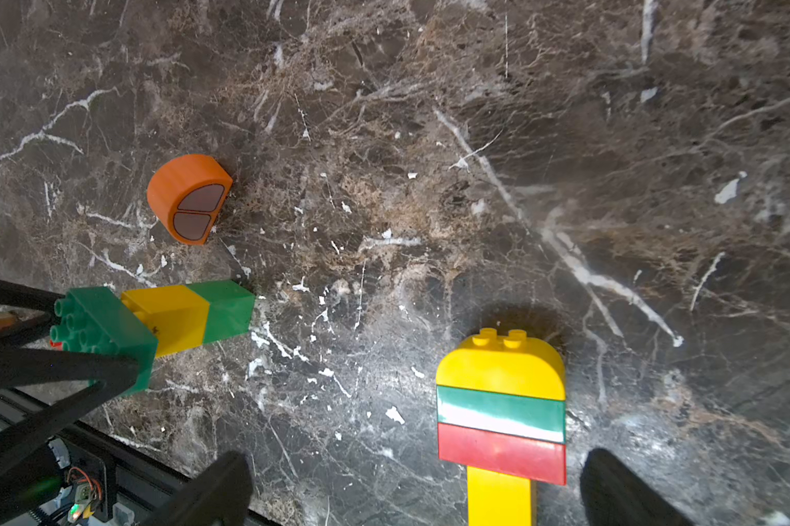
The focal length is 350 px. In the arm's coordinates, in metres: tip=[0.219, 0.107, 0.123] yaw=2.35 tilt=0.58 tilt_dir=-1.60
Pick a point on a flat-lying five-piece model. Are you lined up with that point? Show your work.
Flat-lying five-piece model: pixel (501, 419)
Spot straight below the gripper: (488, 371)
Offset right in the image ≈ 0.006 m
Offset up in the image ≈ -0.022 m
Image right, in the arm's axes = (cos(yaw), sin(yaw)) = (cos(2.35), sin(2.35)) = (-0.703, 0.711)
Image up, in the arm's axes = (-sin(yaw), cos(yaw)) = (-0.711, -0.703)
Move = offset right × image right + offset up × image up = 0.006 × (-0.703, 0.711) + (-0.022) × (-0.711, -0.703) = (0.011, 0.020) m
New position = tip + move = (0.219, 0.107) + (0.011, 0.020) = (0.230, 0.127) m
Length of the move = √(0.011² + 0.020²) = 0.023 m
Lined up (within 0.02 m)? 0.023 ≥ 0.02, so no
